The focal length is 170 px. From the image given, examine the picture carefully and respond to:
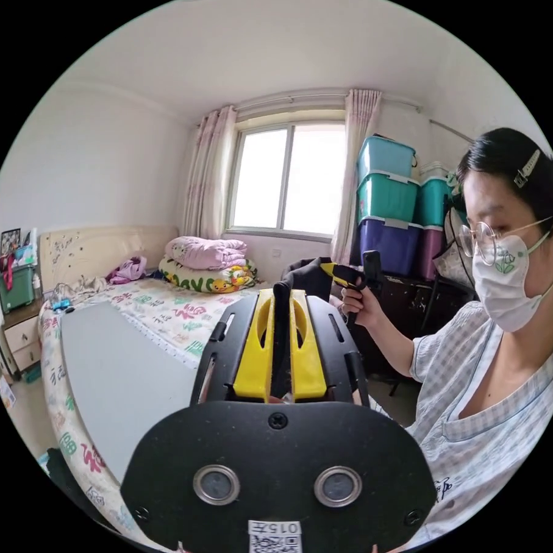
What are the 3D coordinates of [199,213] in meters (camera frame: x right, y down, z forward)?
(-0.973, -0.800, 1.981)

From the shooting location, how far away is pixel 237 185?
205.2 cm

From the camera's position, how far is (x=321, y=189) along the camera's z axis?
170.7cm

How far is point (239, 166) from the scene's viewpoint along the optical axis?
1986 millimetres

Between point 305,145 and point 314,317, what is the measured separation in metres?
2.24

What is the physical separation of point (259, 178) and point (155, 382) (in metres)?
2.20

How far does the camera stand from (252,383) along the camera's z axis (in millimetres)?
61

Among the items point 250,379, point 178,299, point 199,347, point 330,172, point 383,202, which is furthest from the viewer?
point 330,172

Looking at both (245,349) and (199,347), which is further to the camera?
(199,347)

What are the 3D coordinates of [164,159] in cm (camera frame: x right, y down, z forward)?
(-153.3, -160.5, 173.3)

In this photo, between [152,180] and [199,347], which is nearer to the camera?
[199,347]

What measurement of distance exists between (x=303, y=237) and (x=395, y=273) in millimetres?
1003

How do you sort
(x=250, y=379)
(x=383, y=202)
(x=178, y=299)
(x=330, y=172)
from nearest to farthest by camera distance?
(x=250, y=379) → (x=383, y=202) → (x=178, y=299) → (x=330, y=172)

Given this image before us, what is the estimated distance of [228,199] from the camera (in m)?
2.06

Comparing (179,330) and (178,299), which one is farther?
(178,299)

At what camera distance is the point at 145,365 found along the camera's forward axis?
470 mm

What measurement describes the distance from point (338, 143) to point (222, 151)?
1353 mm

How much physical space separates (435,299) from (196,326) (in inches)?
54.78

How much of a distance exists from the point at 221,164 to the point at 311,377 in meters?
2.30

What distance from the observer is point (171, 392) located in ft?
1.27

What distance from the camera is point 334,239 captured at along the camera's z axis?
145.5cm

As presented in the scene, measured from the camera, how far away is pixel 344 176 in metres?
1.29

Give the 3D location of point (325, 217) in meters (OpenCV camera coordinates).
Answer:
(0.523, -0.638, 1.755)
